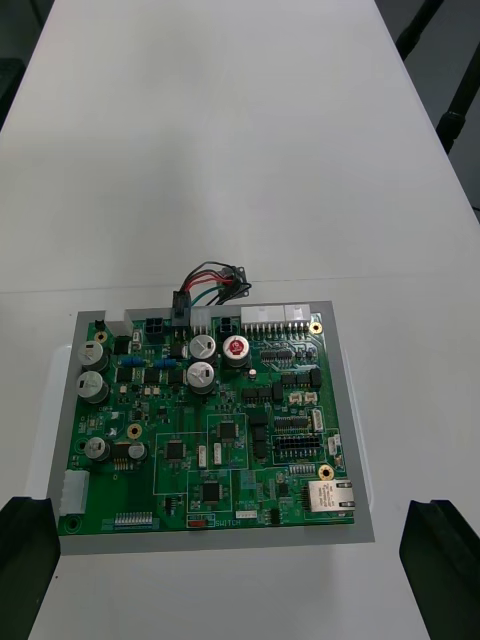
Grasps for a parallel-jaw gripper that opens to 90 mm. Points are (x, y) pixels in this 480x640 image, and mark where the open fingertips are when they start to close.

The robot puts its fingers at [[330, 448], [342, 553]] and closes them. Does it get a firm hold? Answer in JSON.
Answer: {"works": true}

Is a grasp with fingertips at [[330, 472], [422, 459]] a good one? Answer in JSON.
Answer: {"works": false, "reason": "slips"}

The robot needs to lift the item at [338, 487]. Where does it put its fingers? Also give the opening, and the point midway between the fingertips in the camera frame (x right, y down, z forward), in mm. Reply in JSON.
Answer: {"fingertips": [[325, 463], [331, 534]], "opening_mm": 39, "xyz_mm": [55, 104, 229]}

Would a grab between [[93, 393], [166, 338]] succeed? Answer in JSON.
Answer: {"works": false, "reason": "finger_hits_object"}

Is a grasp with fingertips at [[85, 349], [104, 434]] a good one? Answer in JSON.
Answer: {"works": false, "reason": "blocked"}

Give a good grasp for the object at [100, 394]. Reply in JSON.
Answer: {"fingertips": [[61, 408], [127, 371]]}

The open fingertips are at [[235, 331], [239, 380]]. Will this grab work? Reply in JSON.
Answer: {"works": true}

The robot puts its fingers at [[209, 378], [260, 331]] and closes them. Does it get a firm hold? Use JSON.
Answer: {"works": false, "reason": "blocked"}

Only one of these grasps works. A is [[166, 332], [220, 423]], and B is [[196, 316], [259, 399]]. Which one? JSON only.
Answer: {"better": "A", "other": "slips"}

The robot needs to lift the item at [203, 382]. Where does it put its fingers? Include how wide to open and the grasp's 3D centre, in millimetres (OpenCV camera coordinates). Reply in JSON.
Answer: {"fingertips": [[200, 317], [205, 424]], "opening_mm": 78, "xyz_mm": [-21, 32, 269]}

